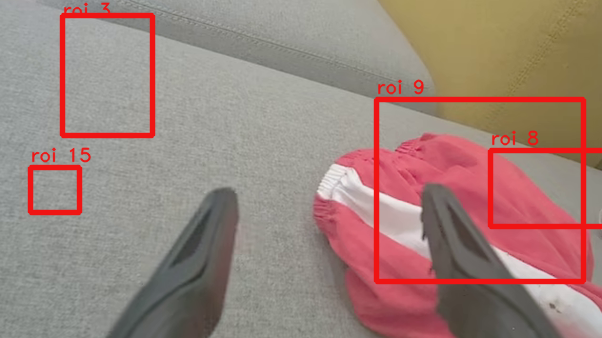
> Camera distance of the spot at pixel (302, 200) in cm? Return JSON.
{"value_cm": 28.3}
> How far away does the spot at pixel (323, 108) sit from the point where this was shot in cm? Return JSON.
{"value_cm": 40.0}
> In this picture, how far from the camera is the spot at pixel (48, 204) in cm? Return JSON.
{"value_cm": 21.6}
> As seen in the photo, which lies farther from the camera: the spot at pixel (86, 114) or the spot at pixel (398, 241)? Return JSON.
{"value": "spot at pixel (86, 114)"}
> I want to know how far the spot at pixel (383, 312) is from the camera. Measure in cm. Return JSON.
{"value_cm": 21.8}
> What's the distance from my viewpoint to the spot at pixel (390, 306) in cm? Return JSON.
{"value_cm": 21.4}
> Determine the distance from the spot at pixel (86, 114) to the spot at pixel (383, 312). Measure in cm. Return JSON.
{"value_cm": 19.8}
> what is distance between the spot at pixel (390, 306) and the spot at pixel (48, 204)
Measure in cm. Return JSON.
{"value_cm": 16.3}
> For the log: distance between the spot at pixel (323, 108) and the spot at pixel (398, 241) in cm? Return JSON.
{"value_cm": 19.5}
